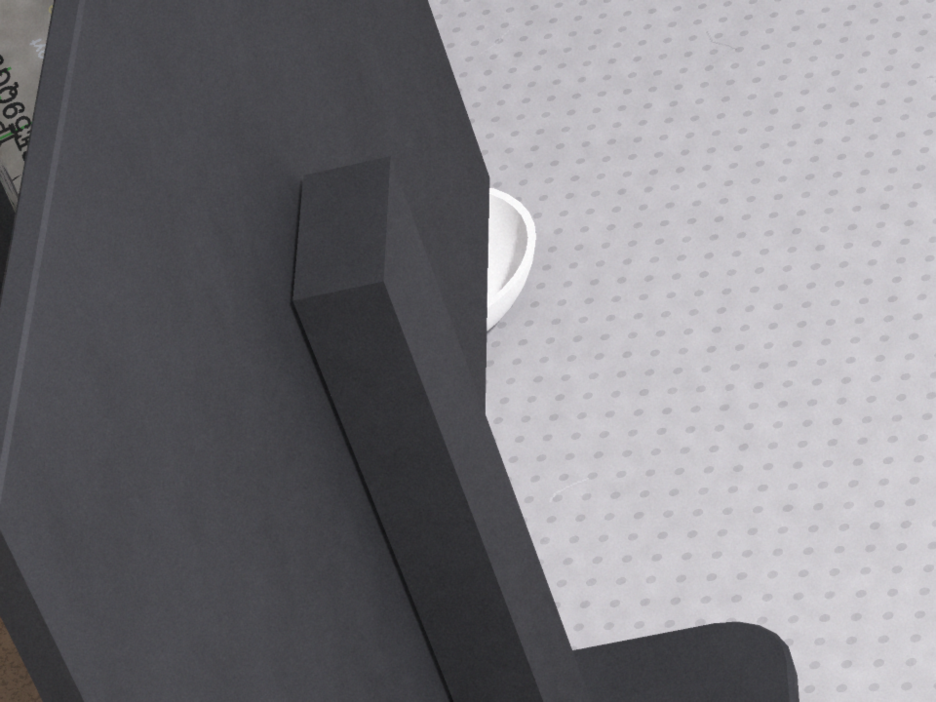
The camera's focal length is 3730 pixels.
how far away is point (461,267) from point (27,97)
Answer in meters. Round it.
0.2 metres
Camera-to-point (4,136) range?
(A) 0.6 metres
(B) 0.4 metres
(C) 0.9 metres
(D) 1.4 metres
D
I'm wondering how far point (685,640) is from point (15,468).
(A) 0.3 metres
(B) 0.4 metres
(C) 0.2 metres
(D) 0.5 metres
D
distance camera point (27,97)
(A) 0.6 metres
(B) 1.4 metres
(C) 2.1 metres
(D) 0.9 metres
B
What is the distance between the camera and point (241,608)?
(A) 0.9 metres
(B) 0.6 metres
A
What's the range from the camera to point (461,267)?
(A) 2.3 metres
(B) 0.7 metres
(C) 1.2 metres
C
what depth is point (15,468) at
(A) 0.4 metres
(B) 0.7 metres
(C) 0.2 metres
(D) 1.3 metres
B
